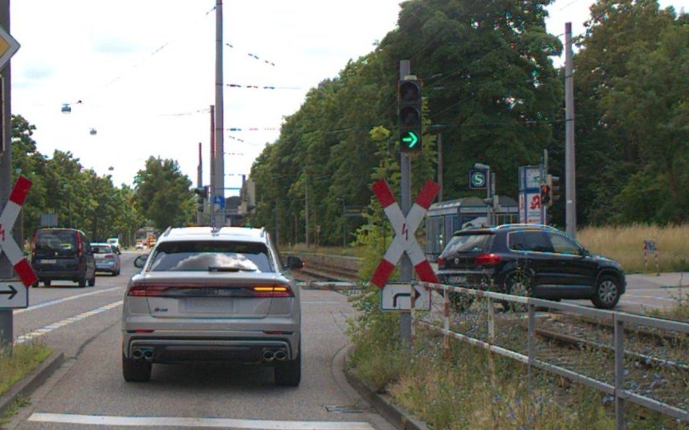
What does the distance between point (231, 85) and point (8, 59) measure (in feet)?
117

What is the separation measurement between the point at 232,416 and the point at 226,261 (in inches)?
82.8

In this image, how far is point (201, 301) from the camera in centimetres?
1336

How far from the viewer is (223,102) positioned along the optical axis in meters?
50.2

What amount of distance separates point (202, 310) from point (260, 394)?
1036 mm

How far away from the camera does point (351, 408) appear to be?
41.6ft

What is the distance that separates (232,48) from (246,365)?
1470 inches

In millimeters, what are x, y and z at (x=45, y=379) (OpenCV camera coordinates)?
(-3322, 1739, 14042)

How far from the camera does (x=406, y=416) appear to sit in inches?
436

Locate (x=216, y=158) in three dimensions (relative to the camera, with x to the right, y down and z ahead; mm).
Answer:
(-4976, -2119, 50050)

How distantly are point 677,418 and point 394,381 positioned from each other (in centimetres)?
619

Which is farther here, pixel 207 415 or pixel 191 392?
pixel 191 392

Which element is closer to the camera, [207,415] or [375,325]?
[207,415]

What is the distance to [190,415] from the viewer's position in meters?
11.8

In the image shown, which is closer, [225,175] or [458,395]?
[458,395]

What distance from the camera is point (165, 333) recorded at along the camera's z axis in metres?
13.2

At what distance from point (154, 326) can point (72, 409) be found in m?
1.73

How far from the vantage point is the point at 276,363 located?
533 inches

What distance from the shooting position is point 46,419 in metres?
11.0

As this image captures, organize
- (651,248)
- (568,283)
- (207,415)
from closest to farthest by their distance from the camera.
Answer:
(207,415), (568,283), (651,248)

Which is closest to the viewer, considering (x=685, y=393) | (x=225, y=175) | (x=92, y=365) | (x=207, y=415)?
(x=685, y=393)

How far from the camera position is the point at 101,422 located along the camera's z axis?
1101cm

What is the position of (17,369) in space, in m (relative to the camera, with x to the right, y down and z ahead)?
(-3.58, 1.62, 13.80)
